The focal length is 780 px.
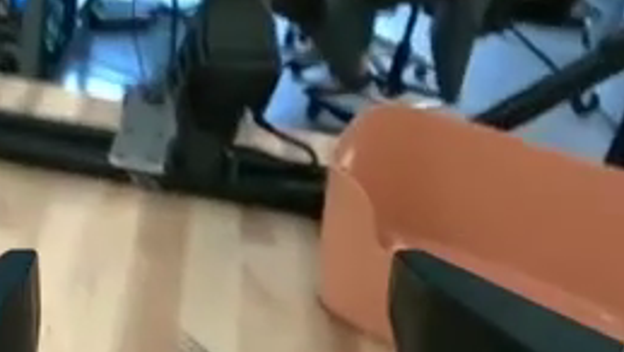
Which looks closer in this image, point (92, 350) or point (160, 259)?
point (92, 350)

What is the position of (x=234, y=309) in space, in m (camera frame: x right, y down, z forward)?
(-0.058, 0.097, 0.570)

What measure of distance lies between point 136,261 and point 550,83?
1.226 feet

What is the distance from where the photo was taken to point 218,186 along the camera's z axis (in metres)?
0.70

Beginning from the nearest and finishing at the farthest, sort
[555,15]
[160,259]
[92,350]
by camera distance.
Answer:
[555,15]
[92,350]
[160,259]

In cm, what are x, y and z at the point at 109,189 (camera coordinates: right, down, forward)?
(-17.8, 1.2, 66.8)

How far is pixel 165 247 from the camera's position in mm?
617

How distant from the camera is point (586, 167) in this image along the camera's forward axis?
65.1cm

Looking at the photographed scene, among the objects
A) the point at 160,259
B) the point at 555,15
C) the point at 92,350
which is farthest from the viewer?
the point at 160,259

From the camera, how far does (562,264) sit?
681mm

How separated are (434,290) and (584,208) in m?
0.59

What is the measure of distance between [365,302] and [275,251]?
109mm

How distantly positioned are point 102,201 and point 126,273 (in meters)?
0.10

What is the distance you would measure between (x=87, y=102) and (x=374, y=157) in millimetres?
312

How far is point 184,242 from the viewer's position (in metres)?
0.63

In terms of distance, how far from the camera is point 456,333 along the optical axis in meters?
0.09

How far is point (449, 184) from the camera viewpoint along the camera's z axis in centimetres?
68.1

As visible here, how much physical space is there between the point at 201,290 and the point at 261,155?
0.671ft

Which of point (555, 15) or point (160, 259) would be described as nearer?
point (555, 15)

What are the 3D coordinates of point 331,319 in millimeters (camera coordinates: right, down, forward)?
(11, 105, 594)

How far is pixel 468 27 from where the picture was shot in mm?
367

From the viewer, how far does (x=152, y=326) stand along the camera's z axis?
529mm
